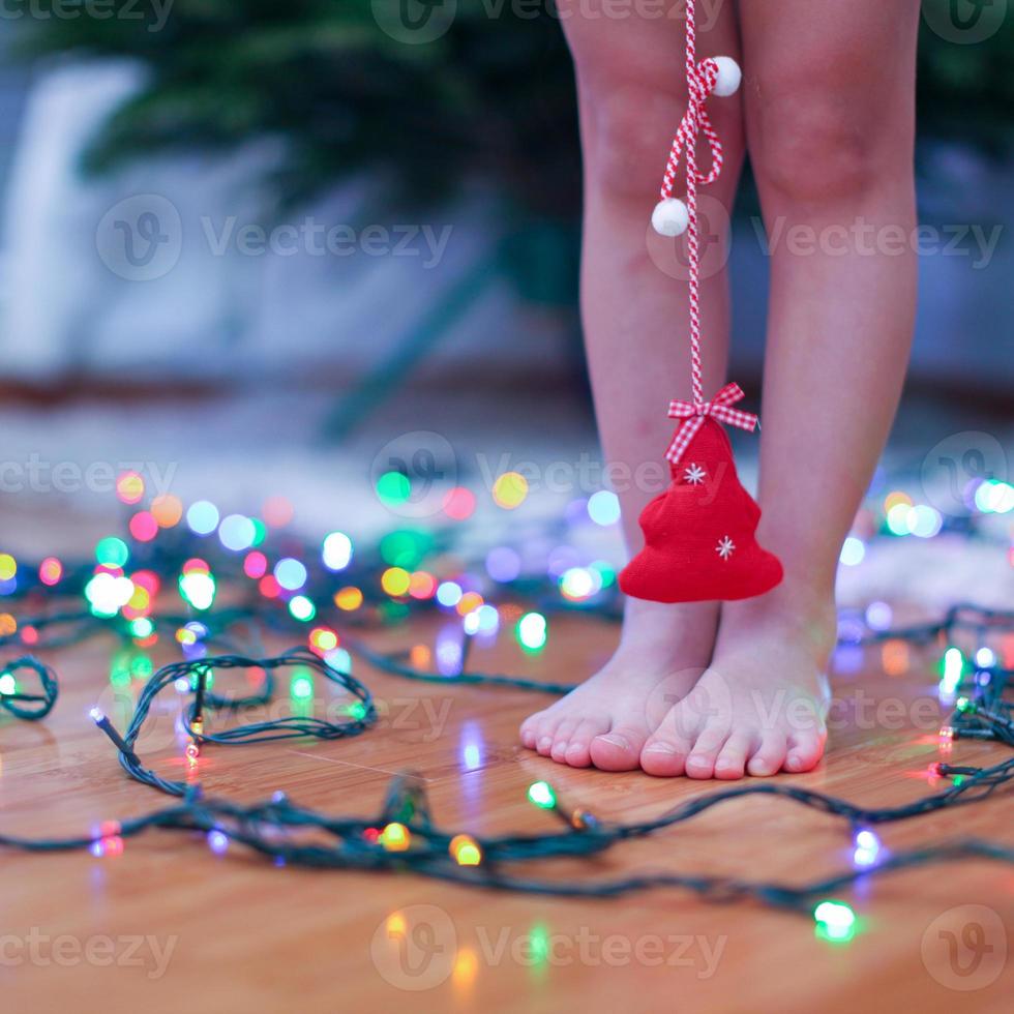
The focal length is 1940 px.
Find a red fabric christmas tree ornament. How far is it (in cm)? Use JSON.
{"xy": [703, 527], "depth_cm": 95.8}
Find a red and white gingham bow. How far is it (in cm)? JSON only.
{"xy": [702, 413], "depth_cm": 97.9}
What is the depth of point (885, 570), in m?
1.393
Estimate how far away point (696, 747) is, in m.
0.958
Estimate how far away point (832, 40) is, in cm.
98.9
